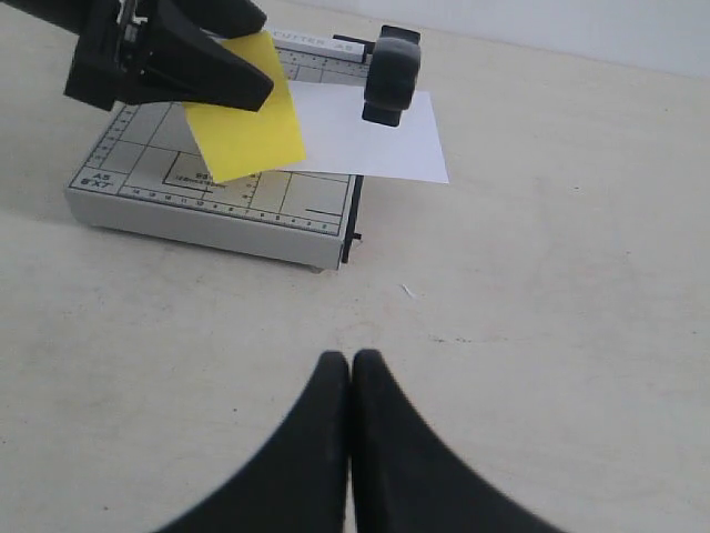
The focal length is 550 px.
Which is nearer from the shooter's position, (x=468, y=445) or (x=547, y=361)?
(x=468, y=445)

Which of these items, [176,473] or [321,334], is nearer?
[176,473]

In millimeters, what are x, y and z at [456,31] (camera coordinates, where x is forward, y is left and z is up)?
(614, -115, 235)

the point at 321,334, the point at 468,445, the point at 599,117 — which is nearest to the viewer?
the point at 468,445

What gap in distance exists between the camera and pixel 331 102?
0.434 meters

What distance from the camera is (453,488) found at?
0.069 metres

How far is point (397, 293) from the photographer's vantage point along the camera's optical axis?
0.367 metres

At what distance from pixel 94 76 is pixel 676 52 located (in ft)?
1.942

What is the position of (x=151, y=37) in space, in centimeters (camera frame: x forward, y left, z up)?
(25.1, 9.2, 9.3)

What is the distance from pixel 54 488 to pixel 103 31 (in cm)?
21.6

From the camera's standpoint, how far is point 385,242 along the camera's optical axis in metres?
0.396

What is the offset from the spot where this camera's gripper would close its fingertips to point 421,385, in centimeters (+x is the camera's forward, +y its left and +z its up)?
(20.4, -4.1, -5.3)

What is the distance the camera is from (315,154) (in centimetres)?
39.1

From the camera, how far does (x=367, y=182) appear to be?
1.432ft

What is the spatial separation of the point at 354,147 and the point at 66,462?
0.263 metres

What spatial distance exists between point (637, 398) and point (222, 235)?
0.913ft

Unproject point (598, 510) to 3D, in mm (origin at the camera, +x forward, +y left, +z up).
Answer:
(291, -129, -141)

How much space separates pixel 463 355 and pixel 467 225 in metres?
0.114

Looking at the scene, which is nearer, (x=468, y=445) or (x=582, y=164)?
(x=468, y=445)

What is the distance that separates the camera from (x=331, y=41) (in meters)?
0.483

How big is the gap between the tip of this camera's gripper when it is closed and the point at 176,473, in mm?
199

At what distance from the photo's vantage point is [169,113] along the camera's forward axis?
15.83 inches

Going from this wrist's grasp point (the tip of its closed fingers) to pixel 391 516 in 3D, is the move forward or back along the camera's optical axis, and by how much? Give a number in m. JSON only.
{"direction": "back", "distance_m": 0.059}

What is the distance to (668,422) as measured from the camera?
1.081 ft

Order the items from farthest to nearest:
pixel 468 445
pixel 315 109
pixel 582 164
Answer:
1. pixel 582 164
2. pixel 315 109
3. pixel 468 445

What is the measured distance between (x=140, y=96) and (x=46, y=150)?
0.621 feet

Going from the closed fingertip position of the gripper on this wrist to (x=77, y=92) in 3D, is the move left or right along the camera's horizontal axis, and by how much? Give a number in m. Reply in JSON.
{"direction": "left", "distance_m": 0.123}
